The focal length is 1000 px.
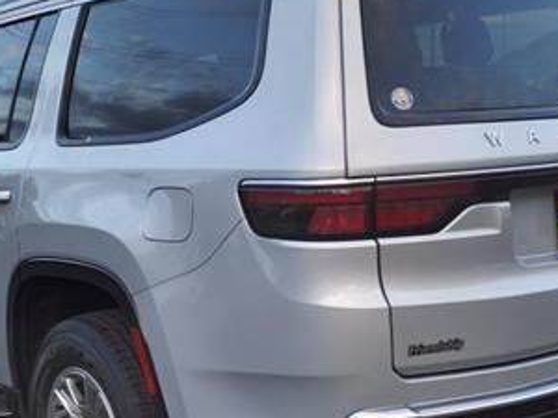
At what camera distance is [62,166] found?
3314 millimetres

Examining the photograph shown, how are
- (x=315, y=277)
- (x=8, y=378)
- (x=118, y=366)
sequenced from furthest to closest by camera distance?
(x=8, y=378) > (x=118, y=366) > (x=315, y=277)

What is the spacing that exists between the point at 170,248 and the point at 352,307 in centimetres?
59

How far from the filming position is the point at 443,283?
2.62m

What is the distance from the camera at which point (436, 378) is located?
2.62 m

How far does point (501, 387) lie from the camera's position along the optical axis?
272 cm

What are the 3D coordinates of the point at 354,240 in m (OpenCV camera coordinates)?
(0.19, 0.08, 2.54)

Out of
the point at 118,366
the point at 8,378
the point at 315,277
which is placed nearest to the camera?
the point at 315,277

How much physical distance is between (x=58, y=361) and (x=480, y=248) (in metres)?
1.53

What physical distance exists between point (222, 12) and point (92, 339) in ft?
3.66

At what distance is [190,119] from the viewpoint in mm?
2912

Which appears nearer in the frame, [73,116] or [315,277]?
[315,277]

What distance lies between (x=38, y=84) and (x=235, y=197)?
1.35 m

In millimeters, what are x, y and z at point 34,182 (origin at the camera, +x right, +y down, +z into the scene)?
(-849, -90, 3437)

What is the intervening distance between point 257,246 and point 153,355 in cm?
56

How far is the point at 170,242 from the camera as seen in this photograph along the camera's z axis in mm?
2813

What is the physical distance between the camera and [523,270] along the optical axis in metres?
2.78

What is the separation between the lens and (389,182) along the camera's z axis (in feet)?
8.39

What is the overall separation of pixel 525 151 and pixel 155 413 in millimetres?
1320

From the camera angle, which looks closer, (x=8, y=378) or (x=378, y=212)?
(x=378, y=212)

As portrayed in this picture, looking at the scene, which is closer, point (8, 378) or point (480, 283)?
point (480, 283)

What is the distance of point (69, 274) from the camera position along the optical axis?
324 centimetres

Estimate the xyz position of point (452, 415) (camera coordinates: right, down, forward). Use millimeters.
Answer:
(453, 539, 2618)
